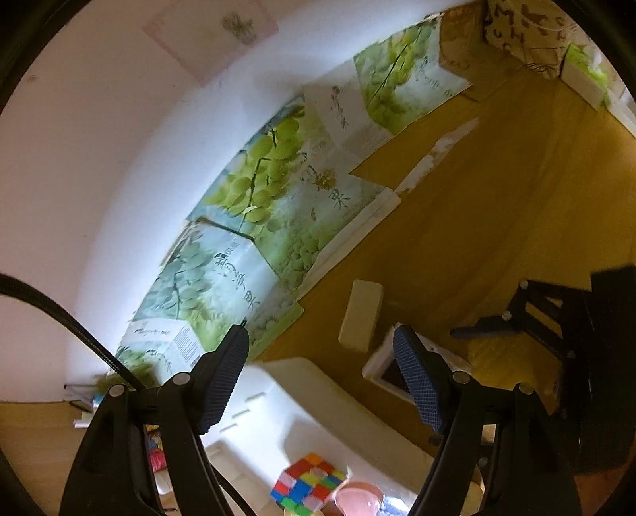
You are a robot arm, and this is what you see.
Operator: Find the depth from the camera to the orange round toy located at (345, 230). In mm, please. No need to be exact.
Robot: I can't answer that: there isn't an orange round toy in the photo.
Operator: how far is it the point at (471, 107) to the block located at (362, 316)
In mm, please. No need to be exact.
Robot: about 288mm
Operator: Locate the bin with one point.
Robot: (278, 417)
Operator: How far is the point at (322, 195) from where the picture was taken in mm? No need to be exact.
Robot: about 265mm
